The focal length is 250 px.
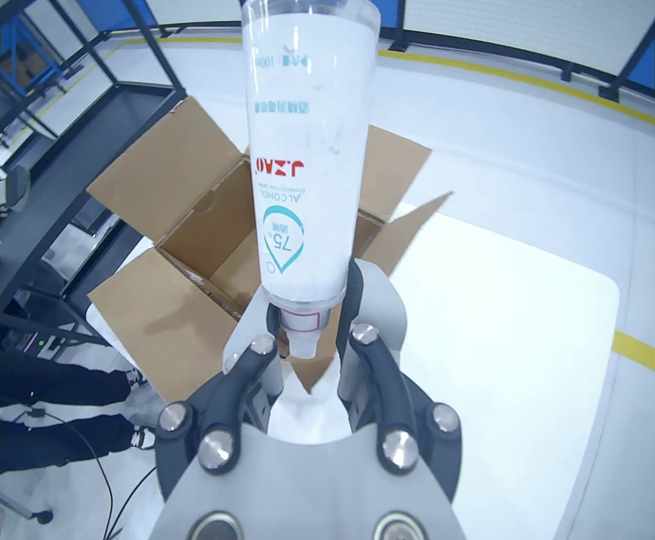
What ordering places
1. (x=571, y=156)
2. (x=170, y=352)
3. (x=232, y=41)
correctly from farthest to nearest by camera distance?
(x=232, y=41)
(x=571, y=156)
(x=170, y=352)

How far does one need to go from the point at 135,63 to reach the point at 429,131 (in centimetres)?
305.7

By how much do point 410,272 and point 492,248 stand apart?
6.54 inches

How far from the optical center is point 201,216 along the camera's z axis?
0.449 m

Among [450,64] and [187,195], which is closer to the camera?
[187,195]

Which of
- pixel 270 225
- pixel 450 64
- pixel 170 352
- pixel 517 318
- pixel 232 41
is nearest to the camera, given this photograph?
pixel 270 225

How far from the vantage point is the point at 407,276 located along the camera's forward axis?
18.83 inches

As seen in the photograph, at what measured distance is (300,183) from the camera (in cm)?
7.8

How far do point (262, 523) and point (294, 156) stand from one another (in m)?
0.088

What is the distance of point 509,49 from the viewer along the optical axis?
154.3 cm

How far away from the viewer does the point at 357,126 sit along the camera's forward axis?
0.076 metres

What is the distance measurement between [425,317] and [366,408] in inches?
16.21

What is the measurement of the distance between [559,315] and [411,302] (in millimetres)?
252

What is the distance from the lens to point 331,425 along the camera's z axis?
402mm

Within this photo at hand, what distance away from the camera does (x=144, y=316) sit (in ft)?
1.111

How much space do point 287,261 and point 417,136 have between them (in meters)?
1.687

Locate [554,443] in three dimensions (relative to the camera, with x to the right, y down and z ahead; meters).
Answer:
(0.354, 0.268, 0.337)

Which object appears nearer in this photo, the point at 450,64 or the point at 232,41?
the point at 450,64

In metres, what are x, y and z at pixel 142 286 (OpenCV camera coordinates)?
(-0.266, 0.032, 0.367)

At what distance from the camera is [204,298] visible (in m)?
0.347

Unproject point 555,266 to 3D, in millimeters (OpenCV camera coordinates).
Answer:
(440, 1, 435)

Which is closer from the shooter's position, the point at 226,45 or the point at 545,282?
the point at 545,282

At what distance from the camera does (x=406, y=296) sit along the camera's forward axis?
464mm
